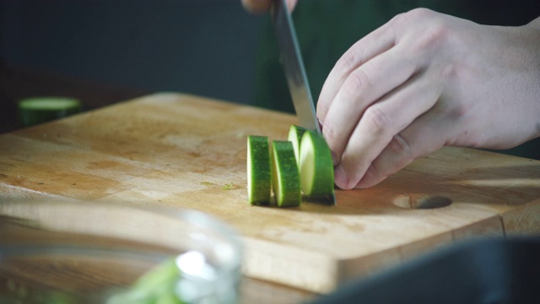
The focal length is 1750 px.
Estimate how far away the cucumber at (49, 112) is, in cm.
105.7
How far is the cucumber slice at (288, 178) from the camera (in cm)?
85.5
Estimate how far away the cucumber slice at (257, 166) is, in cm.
85.9
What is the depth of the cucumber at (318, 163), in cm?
86.0
